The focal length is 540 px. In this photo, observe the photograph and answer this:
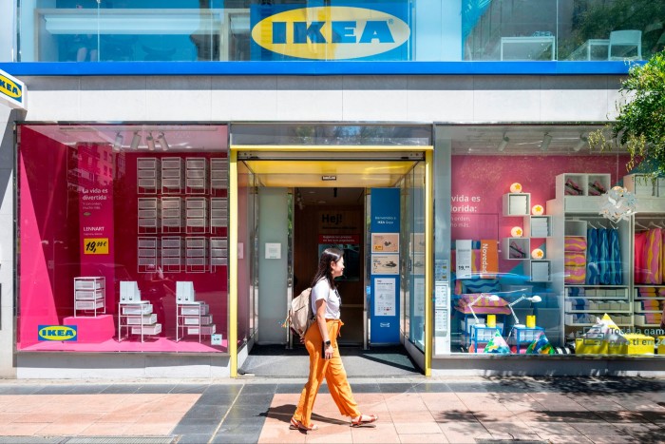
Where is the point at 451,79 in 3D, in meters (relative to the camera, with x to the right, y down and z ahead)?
(1.59, -1.90, 7.20)

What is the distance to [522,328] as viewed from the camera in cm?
763

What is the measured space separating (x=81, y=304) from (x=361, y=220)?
4.93 m

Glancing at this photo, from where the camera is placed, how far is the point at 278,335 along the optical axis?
9.20 metres

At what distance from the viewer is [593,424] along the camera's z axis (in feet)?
17.8

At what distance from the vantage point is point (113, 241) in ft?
26.0

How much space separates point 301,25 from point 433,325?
4.41 metres

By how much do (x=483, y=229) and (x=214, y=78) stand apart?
426 centimetres

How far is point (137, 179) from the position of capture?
783 cm

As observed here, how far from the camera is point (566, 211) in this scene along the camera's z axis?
25.3 feet

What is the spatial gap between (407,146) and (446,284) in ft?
6.44

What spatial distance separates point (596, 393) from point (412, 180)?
374cm

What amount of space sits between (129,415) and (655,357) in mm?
6646

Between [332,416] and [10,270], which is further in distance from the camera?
[10,270]

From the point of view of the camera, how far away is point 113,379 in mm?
7105

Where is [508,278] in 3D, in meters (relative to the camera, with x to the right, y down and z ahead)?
(2.52, 0.80, 7.74)

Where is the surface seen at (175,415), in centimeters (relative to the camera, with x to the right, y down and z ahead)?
(-166, 205, 573)

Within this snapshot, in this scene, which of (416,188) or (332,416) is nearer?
(332,416)

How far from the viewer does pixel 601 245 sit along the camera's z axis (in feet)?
25.4

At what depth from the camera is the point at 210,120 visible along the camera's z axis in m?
7.19
